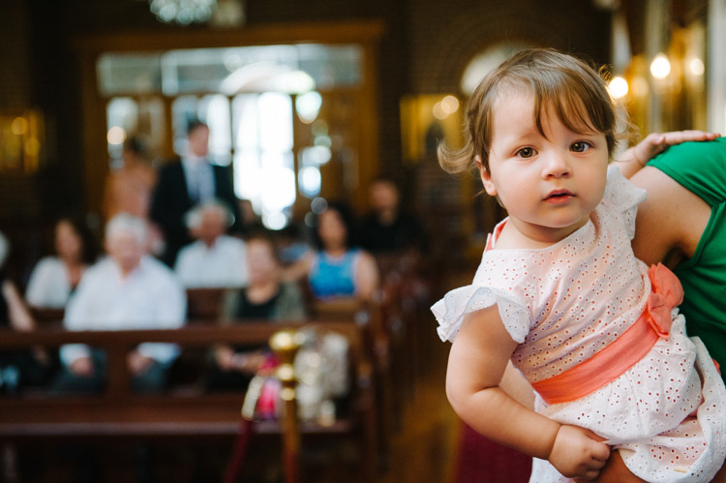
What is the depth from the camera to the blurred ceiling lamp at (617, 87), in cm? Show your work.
Edge pixels: (618, 75), (618, 99)
Real size across the view: about 19.5 cm
Size in the image = 99 - 75 = 24 px
Focal length: about 760 px
Distance = focal length * real size / size in the image = 760 * 19.5 / 24 = 617.5 cm
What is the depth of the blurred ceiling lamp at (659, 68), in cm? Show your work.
Edge pixels: (660, 53), (660, 79)
Real size across the view: about 26.9 cm
Size in the image = 79 - 53 = 26 px
Distance = focal length * real size / size in the image = 760 * 26.9 / 26 = 786.3 cm
